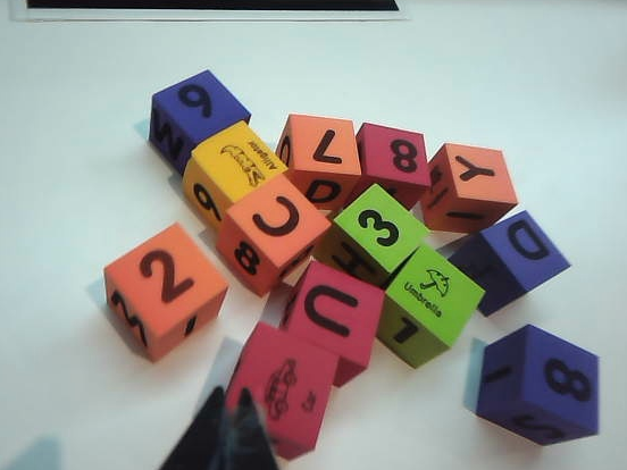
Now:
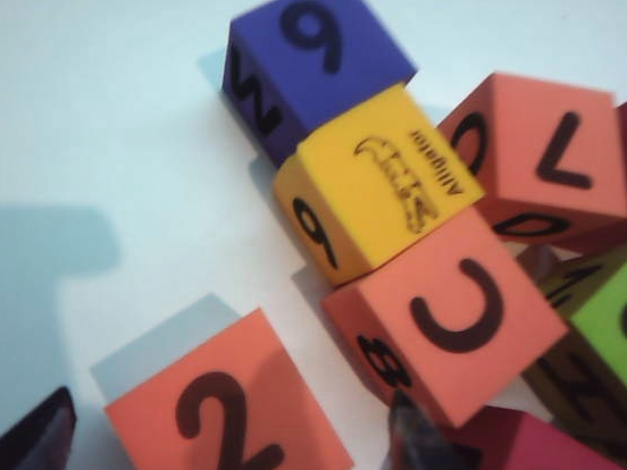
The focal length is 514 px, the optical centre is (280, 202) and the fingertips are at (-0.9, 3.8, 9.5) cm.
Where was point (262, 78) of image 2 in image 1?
[171, 123]
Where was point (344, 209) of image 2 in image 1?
[217, 177]
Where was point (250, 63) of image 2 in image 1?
[164, 115]
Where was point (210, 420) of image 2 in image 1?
[156, 269]
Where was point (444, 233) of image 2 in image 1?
[268, 186]
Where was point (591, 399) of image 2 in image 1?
[357, 267]
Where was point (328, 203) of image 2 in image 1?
[209, 175]
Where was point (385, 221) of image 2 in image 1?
[238, 182]
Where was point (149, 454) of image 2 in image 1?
[128, 285]
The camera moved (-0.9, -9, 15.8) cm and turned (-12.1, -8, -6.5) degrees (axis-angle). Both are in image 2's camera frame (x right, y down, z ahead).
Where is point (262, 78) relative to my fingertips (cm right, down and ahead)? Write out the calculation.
Same point in image 1: (171, 123)
Lens distortion: small
With the camera's turn undone = (171, 123) rotated by (12.1, 8, 6.5) degrees = (257, 1)
Parallax in y = 1 − 78 = -77 px
Pixels from centre = 1 − 202 = -201 px
Depth = (focal length × move down − pixels from centre × move ahead) ÷ parallax = (514 × (-9) − (-201) × 15.8) ÷ (-77) = (-4626 − (-3175.8)) ÷ (-77) = -1450.2 ÷ (-77) = 18.8 cm
Right of the camera = (x − centre x) × depth ÷ focal length = (262 − 280) × 18.8 ÷ 514 = -0.7 cm
Down from the camera = (y − centre y) × depth ÷ focal length = (78 − 202) × 18.8 ÷ 514 = -4.5 cm
Offset = (right, down, depth) − fingertips = (-0.7, -4.5, 18.8) − (-0.9, 3.8, 9.5) = (0.2, -8.3, 9.3) cm
Is that point where the fingertips would close? no
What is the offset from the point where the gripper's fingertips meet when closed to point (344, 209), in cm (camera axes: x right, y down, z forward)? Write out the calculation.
Same point in image 1: (217, 177)
Lens distortion: small
With the camera's turn undone = (217, 177) rotated by (12.1, 8, 6.5) degrees = (298, 63)
Parallax in y = 63 − 209 = -146 px
Pixels from centre = 63 − 202 = -139 px
Depth = (focal length × move down − pixels from centre × move ahead) ÷ parallax = (514 × (-9) − (-139) × 15.8) ÷ (-146) = (-4626 − (-2196.2)) ÷ (-146) = -2429.8 ÷ (-146) = 16.6 cm
Right of the camera = (x − centre x) × depth ÷ focal length = (344 − 280) × 16.6 ÷ 514 = 2.1 cm
Down from the camera = (y − centre y) × depth ÷ focal length = (209 − 202) × 16.6 ÷ 514 = 0.2 cm
Offset = (right, down, depth) − fingertips = (2.1, 0.2, 16.6) − (-0.9, 3.8, 9.5) = (3.0, -3.6, 7.1) cm
Is that point where the fingertips would close? no
